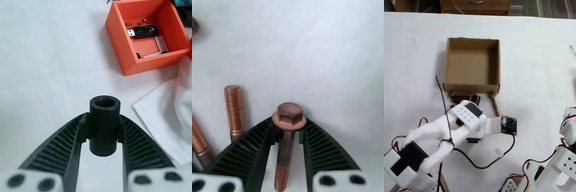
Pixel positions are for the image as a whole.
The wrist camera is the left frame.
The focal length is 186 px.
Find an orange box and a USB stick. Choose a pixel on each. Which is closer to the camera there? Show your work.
Orange box: at (147, 62), depth ~ 25.8 cm
USB stick: at (143, 32), depth ~ 30.9 cm
Depths: 25.8 < 30.9
Answer: orange box
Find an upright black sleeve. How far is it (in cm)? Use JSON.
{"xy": [104, 136], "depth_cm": 13.1}
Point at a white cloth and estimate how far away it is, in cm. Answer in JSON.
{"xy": [176, 117], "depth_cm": 29.1}
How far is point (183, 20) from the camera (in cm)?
30.5
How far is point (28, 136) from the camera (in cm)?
23.7
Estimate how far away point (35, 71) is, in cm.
26.3
